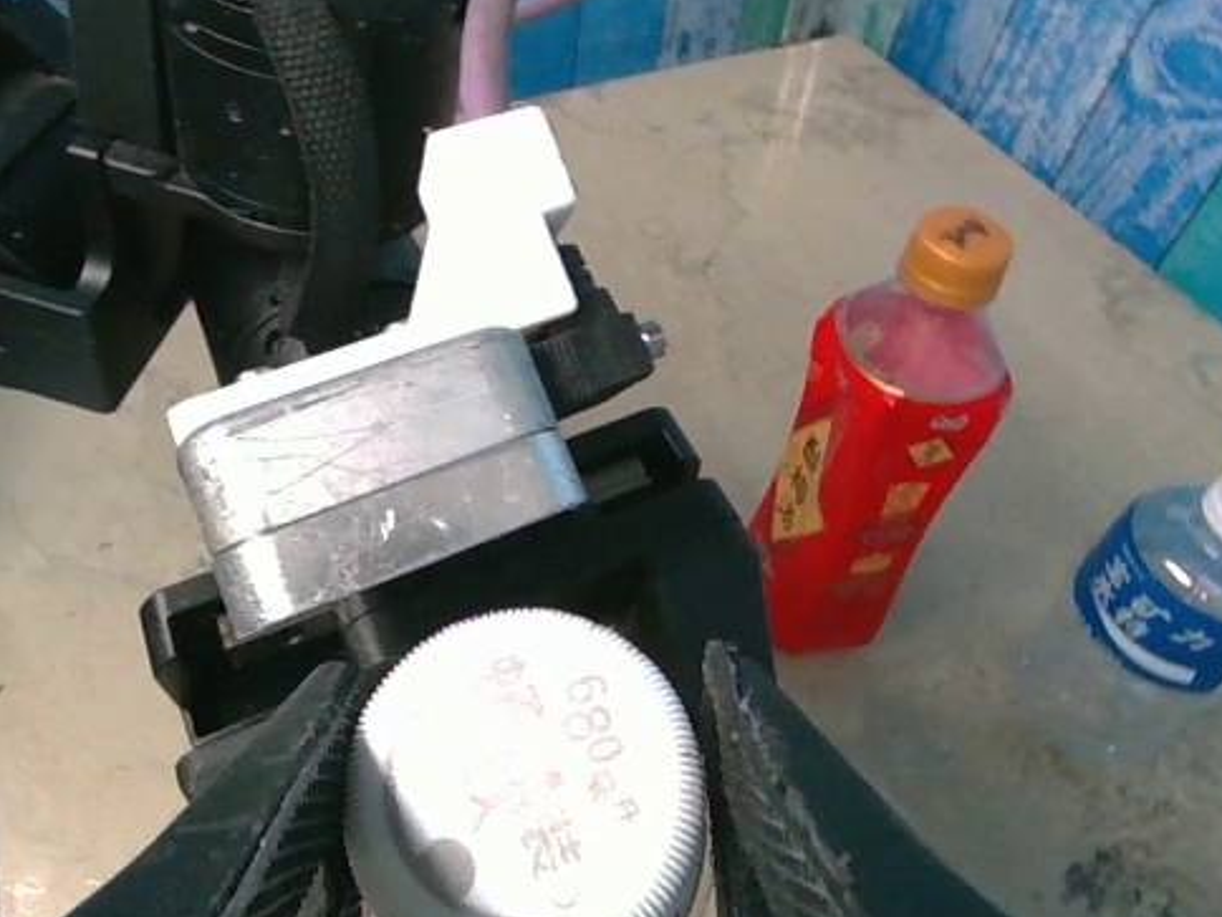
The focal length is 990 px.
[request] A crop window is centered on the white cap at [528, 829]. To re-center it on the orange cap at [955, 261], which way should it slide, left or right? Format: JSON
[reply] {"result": "right"}
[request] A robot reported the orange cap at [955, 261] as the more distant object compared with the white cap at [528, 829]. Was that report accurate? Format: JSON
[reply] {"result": "yes"}
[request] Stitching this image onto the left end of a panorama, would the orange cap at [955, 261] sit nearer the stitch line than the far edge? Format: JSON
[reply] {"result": "yes"}
